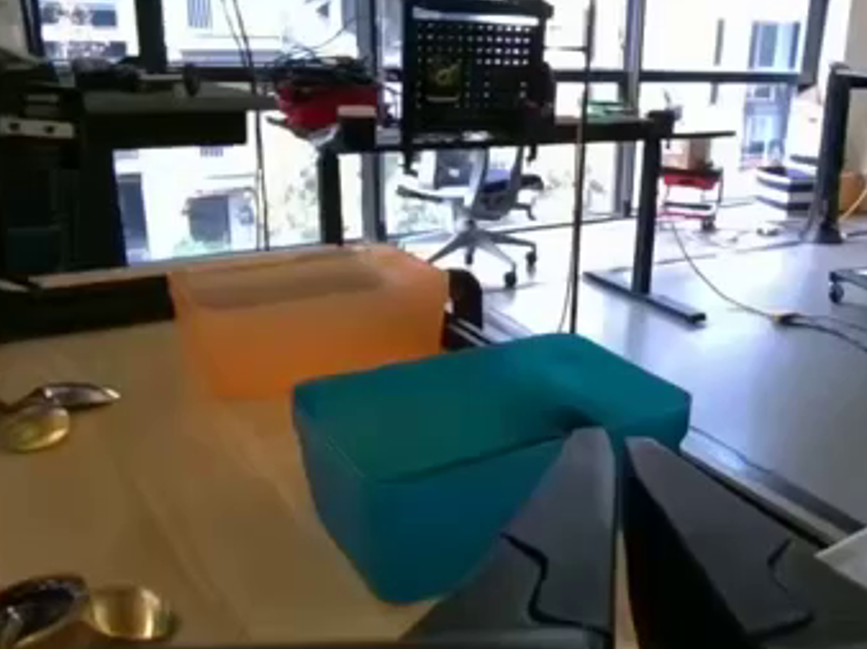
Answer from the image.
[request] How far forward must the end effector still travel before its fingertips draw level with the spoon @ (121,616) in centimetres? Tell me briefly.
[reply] 18.4 cm along the approach axis.
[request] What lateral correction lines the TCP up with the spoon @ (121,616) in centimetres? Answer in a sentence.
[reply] My estimate is 19.3 cm left.
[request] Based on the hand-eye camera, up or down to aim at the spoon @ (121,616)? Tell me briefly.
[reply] Down, in the camera frame.
